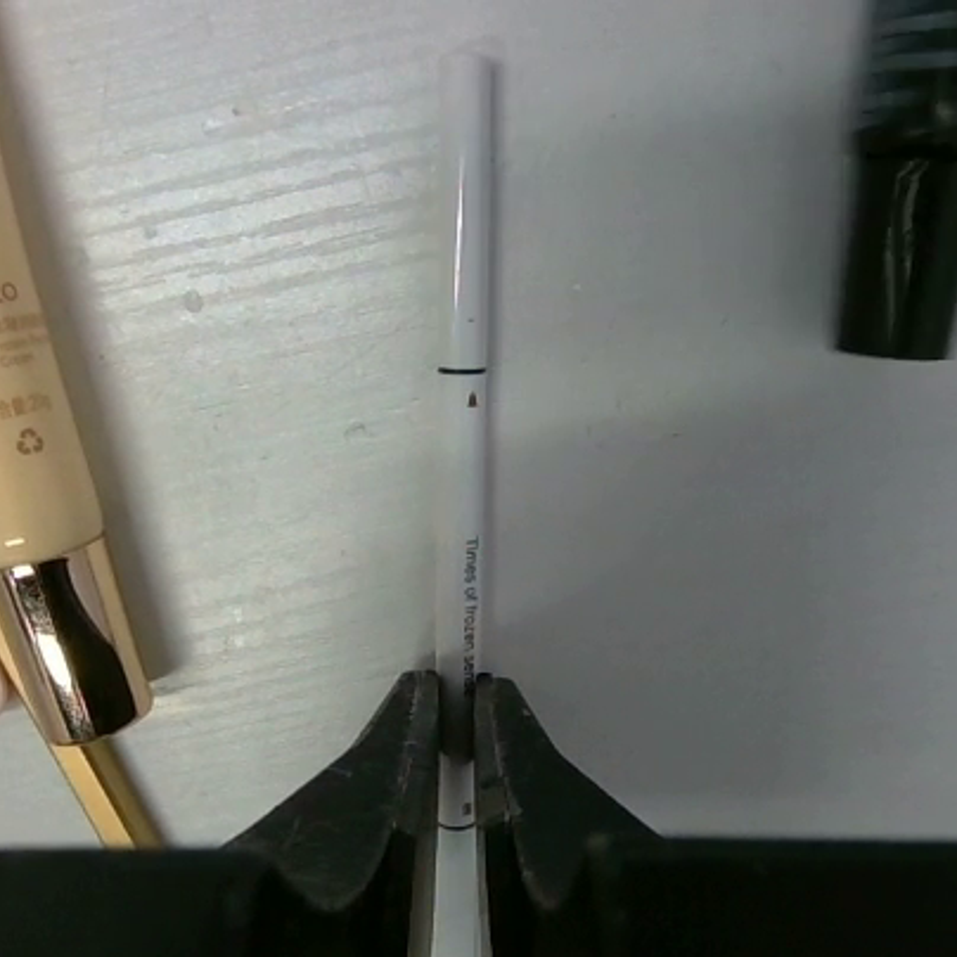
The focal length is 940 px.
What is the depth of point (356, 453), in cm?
13.7
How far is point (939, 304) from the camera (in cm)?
11.8
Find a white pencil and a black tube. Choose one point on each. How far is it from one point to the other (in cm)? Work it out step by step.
White pencil: at (467, 72), depth ≈ 12.1 cm
Black tube: at (946, 58), depth ≈ 10.9 cm
Offset in the image plane ≈ 5.6 cm
Depth offset = 12.1 - 10.9 = 1.2 cm
Distance = sqrt(offset in the image plane^2 + depth offset^2) = sqrt(5.6^2 + 1.2^2) = 5.7 cm
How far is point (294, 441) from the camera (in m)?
0.137
